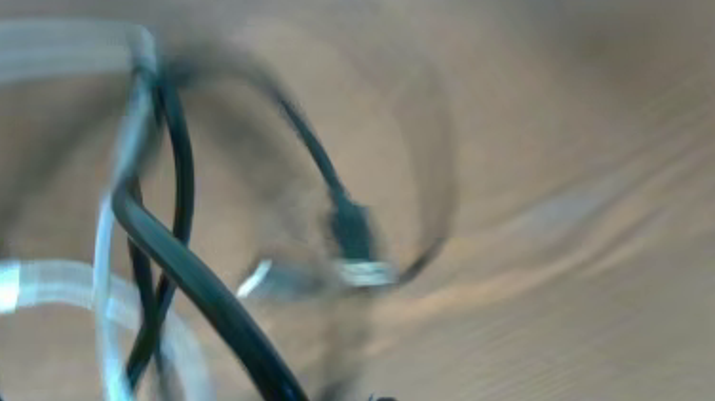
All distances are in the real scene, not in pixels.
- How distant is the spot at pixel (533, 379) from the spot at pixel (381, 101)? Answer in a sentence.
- Measured in 3D, the distance from the spot at pixel (381, 101) to the spot at pixel (533, 379) is 19.3cm.
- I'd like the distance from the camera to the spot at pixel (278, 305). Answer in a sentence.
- Seen from the camera, the spot at pixel (278, 305) lies at a depth of 31.8cm.
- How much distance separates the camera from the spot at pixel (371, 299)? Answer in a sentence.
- From where the picture was taken, the spot at pixel (371, 299) is about 34.3cm away.
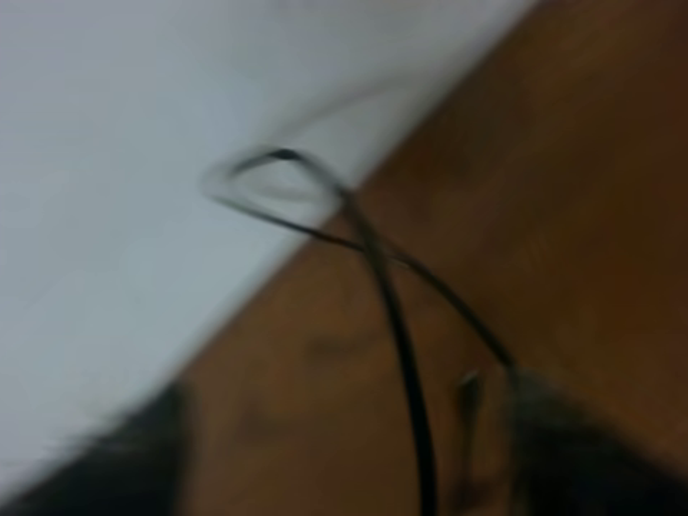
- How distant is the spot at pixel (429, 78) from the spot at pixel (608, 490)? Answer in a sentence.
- Measured in 3D, the distance from the spot at pixel (608, 490) to the spot at pixel (429, 78) is 28.6cm.
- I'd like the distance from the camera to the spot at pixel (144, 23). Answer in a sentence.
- Seen from the camera, the spot at pixel (144, 23) lies at a depth of 18.7cm.
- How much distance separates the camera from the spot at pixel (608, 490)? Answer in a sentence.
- From where the picture was taken, the spot at pixel (608, 490) is about 5.7cm away.
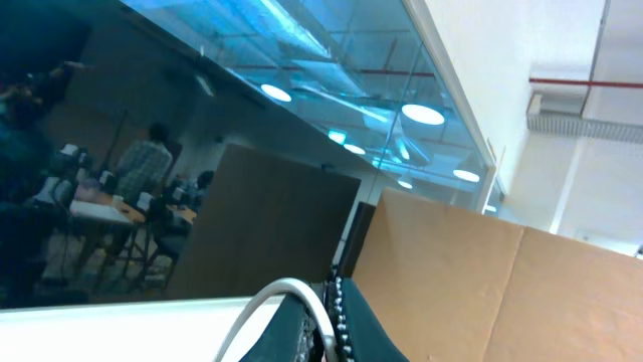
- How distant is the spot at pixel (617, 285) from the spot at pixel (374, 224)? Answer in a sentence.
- Measured in 3D, the distance from the spot at pixel (374, 224) to the spot at pixel (617, 285) is 59.6cm.
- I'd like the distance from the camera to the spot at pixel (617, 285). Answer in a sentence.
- Seen from the camera, the spot at pixel (617, 285) lies at a depth of 71.7cm.
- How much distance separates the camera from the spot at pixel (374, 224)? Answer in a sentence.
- From where the picture was taken, the spot at pixel (374, 224) is about 104.1cm away.
